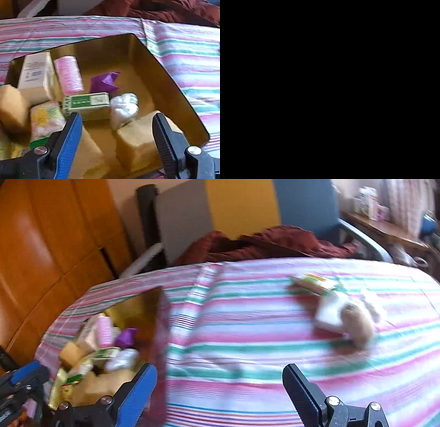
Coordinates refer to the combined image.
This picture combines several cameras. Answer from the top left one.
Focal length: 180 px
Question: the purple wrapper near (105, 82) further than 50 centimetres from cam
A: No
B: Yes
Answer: A

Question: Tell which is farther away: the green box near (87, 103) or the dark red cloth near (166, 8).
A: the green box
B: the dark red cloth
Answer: B

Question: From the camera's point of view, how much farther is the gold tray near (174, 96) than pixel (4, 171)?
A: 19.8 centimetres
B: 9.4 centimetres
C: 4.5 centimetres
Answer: A

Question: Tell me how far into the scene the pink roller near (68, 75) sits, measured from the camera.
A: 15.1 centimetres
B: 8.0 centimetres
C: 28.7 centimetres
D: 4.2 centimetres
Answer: C

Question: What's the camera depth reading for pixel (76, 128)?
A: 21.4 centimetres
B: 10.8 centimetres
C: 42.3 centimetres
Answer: B

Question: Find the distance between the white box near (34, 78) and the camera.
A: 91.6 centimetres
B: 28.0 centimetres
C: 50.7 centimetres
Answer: B

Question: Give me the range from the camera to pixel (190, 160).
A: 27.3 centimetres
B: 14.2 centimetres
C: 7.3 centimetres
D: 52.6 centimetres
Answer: C

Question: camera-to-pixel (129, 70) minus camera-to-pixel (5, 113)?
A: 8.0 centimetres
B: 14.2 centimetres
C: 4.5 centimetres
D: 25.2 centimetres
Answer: B

